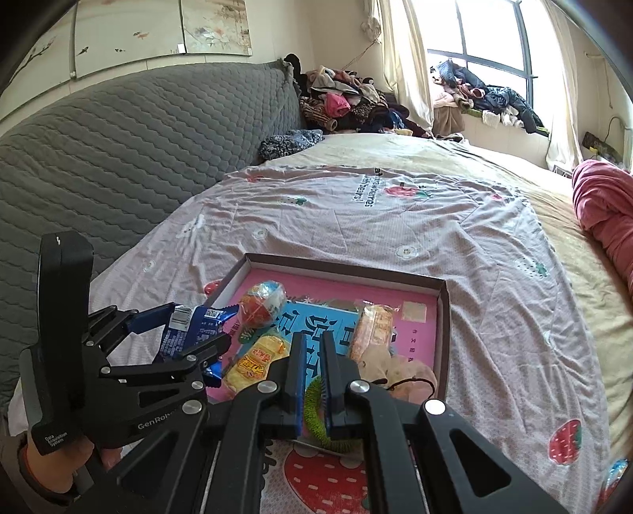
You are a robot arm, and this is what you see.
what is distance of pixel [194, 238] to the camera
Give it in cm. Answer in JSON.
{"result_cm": 50.7}
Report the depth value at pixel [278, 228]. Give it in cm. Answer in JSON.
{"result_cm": 46.9}
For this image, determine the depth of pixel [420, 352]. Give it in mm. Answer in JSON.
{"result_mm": 248}
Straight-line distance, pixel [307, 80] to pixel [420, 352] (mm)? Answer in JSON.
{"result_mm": 2018}
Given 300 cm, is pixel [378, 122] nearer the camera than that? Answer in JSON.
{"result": true}
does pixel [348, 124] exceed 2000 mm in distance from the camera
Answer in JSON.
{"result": false}
